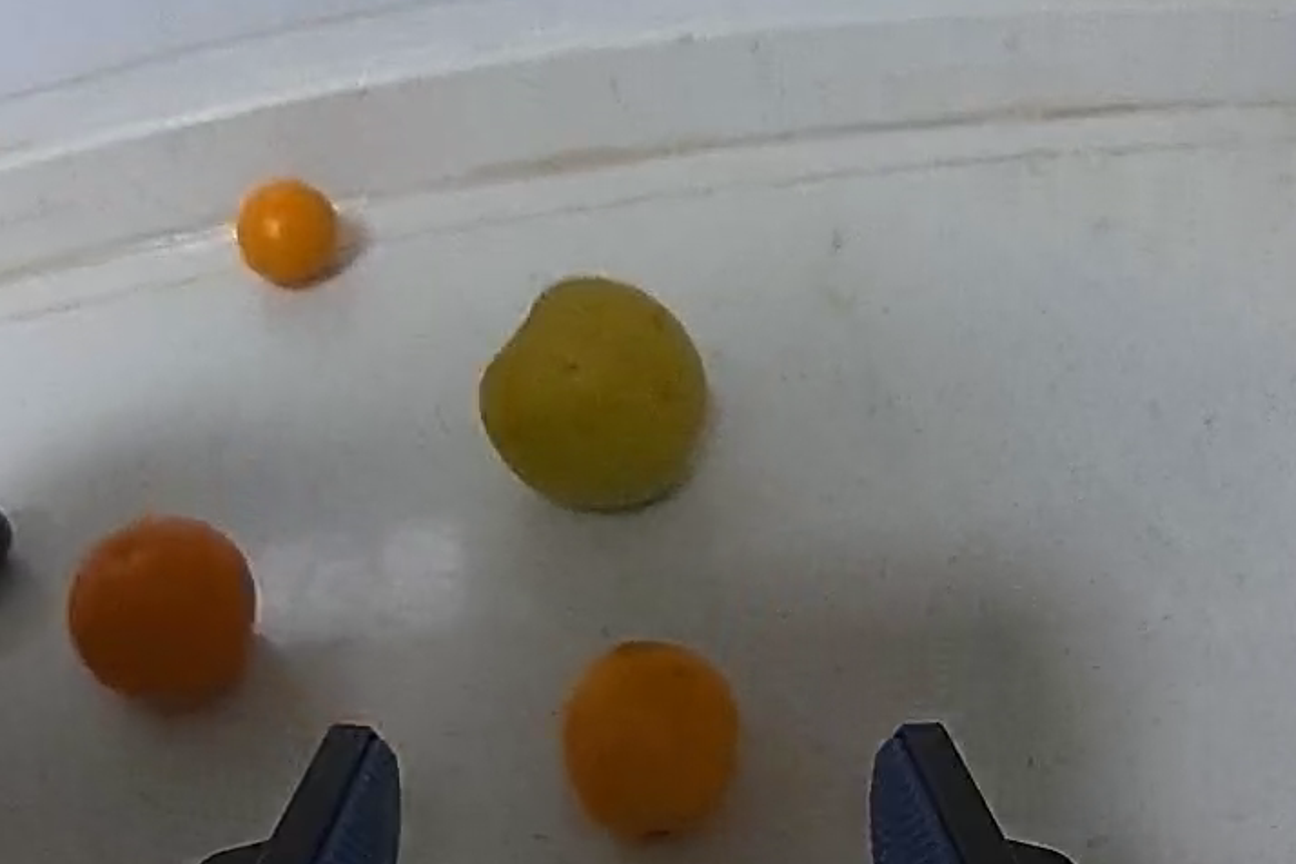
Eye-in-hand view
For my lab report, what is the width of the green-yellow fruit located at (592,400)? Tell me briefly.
About 4.7 centimeters.
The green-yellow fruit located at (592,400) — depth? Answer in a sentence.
I'd say 22.7 centimeters.
